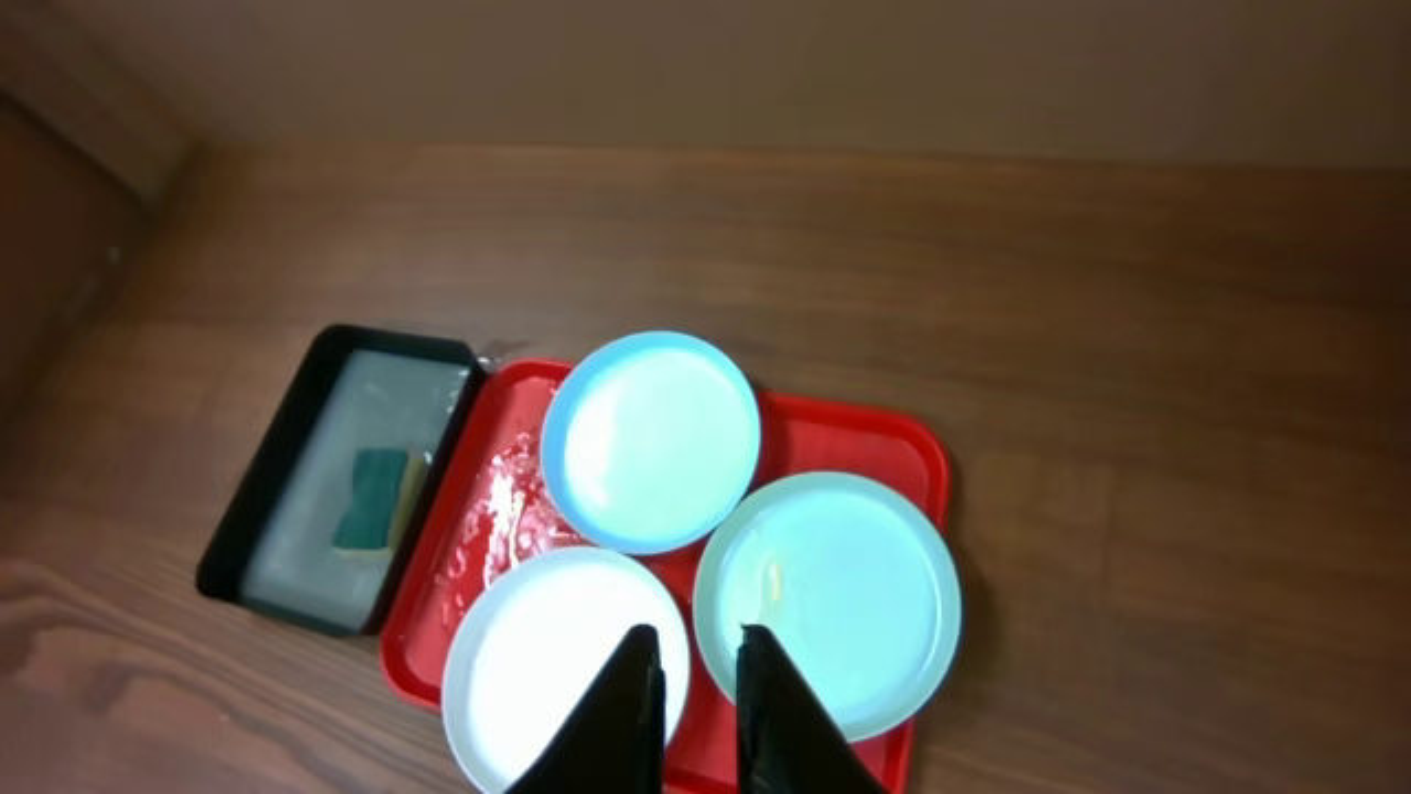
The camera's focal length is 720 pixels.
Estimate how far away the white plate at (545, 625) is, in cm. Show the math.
True size ≈ 18.6 cm
Edge pixels: (442, 696), (682, 623)
Size in the image = √((682 − 442)² + (696 − 623)²) = 251 px
Distance = focal length × true size / size in the image = 720 × 18.6 / 251 = 53.4 cm
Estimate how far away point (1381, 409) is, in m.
0.50
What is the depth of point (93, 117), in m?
0.84
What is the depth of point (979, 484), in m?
0.54
